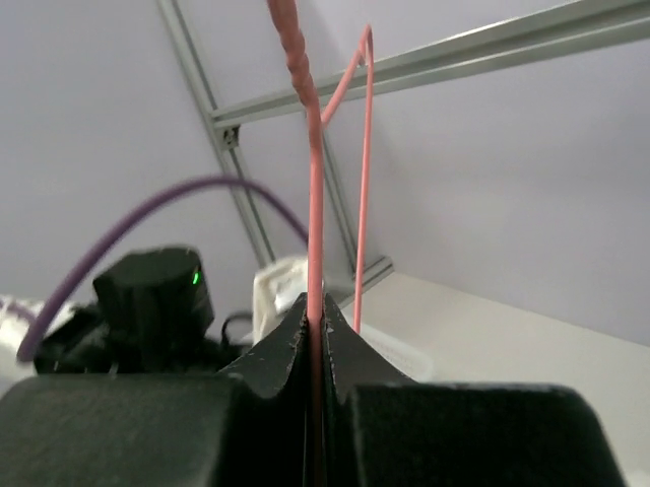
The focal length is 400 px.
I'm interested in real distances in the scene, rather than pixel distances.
The Euclidean distance from point (167, 142) to point (344, 178) measures 42.9 centimeters.
The Euclidean distance from point (349, 131) to point (37, 40) measures 58.7 centimeters.
Weighing point (167, 142) against point (343, 204) for camera distance, the nearer is point (167, 142).
Ranking point (344, 178) and point (37, 40) by depth, the farther comes out as point (344, 178).
